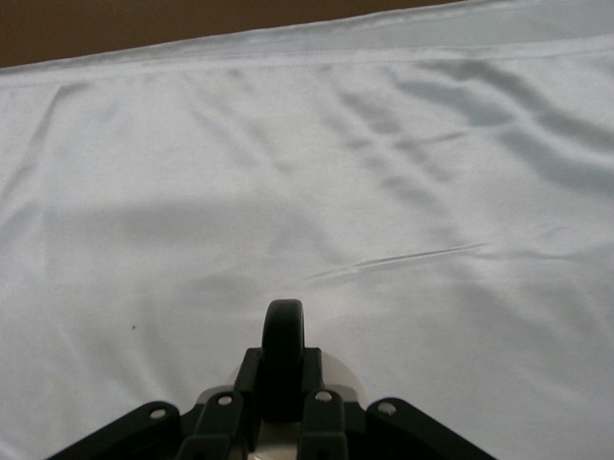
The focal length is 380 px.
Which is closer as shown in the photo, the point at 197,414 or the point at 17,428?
the point at 197,414

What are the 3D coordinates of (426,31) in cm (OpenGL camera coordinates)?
(8.1, 13.6, -25.4)

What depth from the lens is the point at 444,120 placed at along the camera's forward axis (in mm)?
259

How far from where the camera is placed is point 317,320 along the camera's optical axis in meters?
0.281

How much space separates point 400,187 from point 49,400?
329 mm

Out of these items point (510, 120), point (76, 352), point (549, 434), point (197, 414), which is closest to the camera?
point (197, 414)

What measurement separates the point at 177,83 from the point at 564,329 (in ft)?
1.089

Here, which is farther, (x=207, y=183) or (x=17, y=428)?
(x=17, y=428)

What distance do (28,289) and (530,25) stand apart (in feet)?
1.370

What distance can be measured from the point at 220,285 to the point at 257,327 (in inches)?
1.69

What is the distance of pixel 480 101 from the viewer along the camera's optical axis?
0.840 feet

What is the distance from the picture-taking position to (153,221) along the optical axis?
0.930ft

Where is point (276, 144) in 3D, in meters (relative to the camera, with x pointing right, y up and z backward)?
(-0.022, 0.062, -0.270)

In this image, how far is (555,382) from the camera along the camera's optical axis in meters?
0.272

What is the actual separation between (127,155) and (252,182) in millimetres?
97

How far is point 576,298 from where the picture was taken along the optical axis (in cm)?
26.4

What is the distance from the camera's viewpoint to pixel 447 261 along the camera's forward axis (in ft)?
0.883

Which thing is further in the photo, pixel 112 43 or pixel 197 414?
pixel 112 43

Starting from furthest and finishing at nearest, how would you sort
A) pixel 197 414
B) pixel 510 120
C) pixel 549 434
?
pixel 549 434, pixel 510 120, pixel 197 414

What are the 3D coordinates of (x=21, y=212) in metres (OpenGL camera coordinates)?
(-0.222, 0.014, -0.291)

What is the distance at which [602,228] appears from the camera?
258mm

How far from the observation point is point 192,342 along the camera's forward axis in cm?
29.1

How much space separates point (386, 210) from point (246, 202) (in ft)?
0.333
